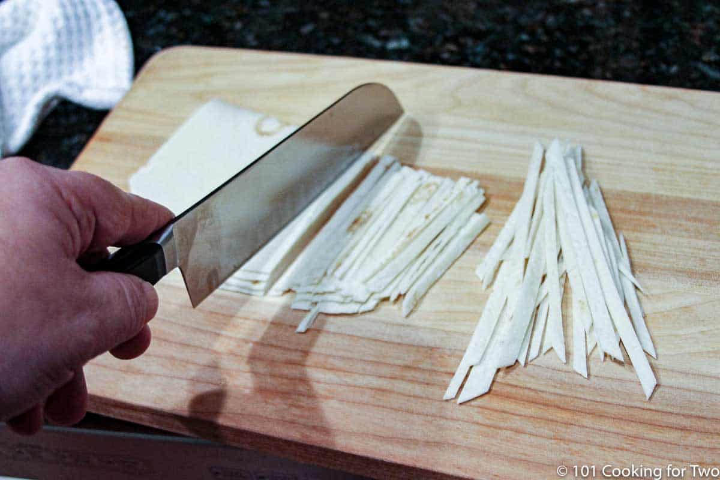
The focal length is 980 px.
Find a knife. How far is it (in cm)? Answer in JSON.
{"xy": [260, 195], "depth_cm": 60.3}
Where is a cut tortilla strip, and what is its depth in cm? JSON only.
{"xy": [612, 296], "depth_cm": 58.0}
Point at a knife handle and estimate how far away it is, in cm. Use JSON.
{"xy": [144, 257], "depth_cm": 51.9}
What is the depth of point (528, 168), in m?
0.67
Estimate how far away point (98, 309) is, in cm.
48.0
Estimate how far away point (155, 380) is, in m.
0.59
